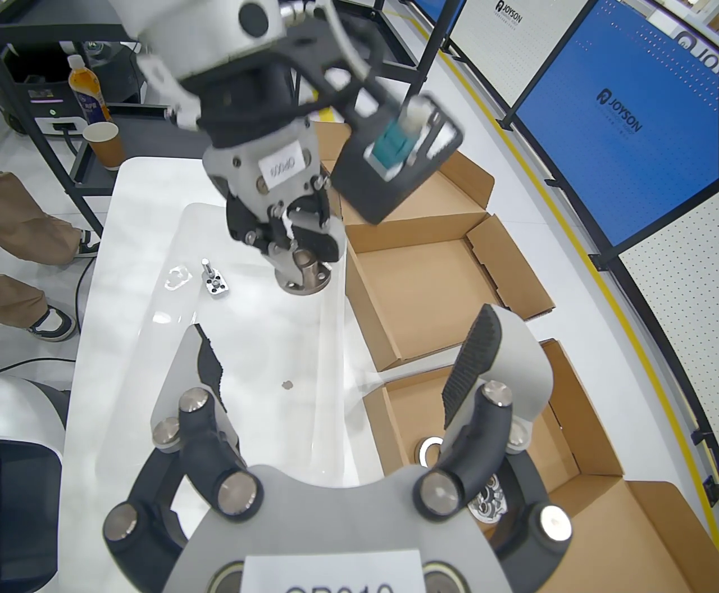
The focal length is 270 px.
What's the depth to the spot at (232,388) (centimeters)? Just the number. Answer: 31.8
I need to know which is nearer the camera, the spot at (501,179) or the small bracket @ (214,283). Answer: small bracket @ (214,283)
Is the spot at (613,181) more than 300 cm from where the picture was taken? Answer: no
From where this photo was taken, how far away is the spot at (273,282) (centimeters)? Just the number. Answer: 38.9
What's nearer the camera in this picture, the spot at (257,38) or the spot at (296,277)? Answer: spot at (257,38)
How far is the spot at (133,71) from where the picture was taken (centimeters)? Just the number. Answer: 100.0
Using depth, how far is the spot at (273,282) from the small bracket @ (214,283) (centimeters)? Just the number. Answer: 7.7
